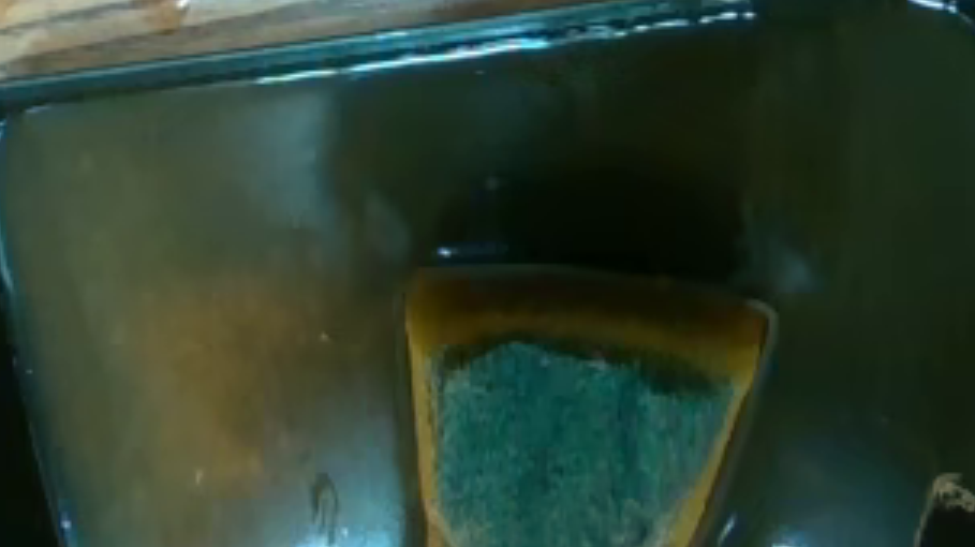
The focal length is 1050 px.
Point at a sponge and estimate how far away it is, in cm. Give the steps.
Pixel: (580, 458)
Edge pixels: (415, 496), (708, 508)
Apparent size = √((708 − 415)² + (508 − 496)²) = 293 px
True size ≈ 4.4 cm
Distance from the camera = focal length × true size / apparent size = 1050 × 4.4 / 293 = 15.8 cm
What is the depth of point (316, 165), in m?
0.18
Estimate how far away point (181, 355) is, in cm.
19.2
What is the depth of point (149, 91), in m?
0.18
